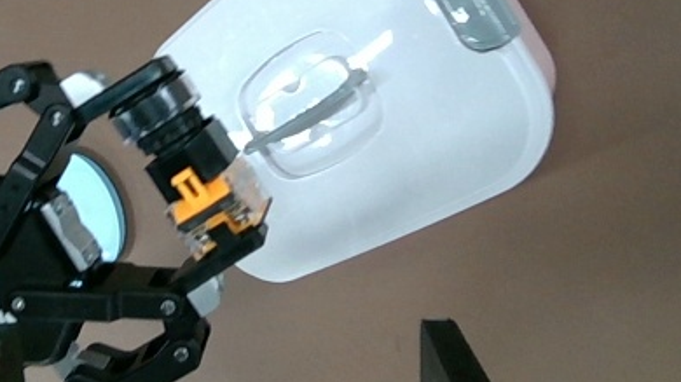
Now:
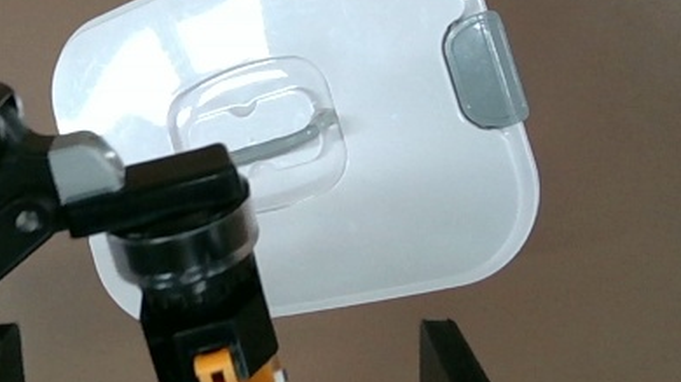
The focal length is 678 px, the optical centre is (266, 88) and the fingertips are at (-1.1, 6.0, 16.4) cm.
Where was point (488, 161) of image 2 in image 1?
[494, 79]
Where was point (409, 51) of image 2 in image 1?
[407, 3]
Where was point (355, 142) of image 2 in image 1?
[385, 90]
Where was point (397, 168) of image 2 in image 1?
[423, 104]
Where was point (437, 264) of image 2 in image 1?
[475, 178]
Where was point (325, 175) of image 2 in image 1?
[370, 124]
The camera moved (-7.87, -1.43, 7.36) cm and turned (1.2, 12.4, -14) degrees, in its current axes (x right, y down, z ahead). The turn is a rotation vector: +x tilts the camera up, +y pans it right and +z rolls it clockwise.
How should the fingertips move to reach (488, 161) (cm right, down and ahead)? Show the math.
Same point in image 1: (494, 79)
Lens distortion: small
Corrected for the turn = (494, 79) rotated by (-1.2, -12.4, 14) degrees = (335, 129)
Parallax in x = 335 - 488 = -153 px
Pixels from centre = 335 - 266 = 69 px
Depth = (focal length * move right - pixels from centre * move ahead) / parallax = (678 * (-7.87) - 69 * 7.36) / (-153) = (-5335.86 - 507.84) / (-153) = -5843.7 / (-153) = 38.2 cm
Right of the camera = (x - centre x) * depth / focal length = (488 - 266) * 38.2 / 678 = 12.5 cm
Down from the camera = (y - centre y) * depth / focal length = (161 - 88) * 38.2 / 678 = 4.1 cm
From the fingertips = (right, down, depth) - fingertips = (12.5, 4.1, 38.2) - (-1.1, 6.0, 16.4) = (13.6, -1.9, 21.8) cm
Between the fingers? no
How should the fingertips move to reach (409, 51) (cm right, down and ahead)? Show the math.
Same point in image 1: (407, 3)
Lens distortion: small
Corrected for the turn = (407, 3) rotated by (-1.2, -12.4, 14) degrees = (274, 37)
Parallax in x = 274 - 409 = -135 px
Pixels from centre = 274 - 266 = 8 px
Depth = (focal length * move right - pixels from centre * move ahead) / parallax = (678 * (-7.87) - 8 * 7.36) / (-135) = (-5335.86 - 58.88) / (-135) = -5394.74 / (-135) = 40.0 cm
Right of the camera = (x - centre x) * depth / focal length = (409 - 266) * 40.0 / 678 = 8.4 cm
Down from the camera = (y - centre y) * depth / focal length = (51 - 88) * 40.0 / 678 = -2.2 cm
From the fingertips = (right, down, depth) - fingertips = (8.4, -2.2, 40.0) - (-1.1, 6.0, 16.4) = (9.5, -8.2, 23.6) cm
Between the fingers? no
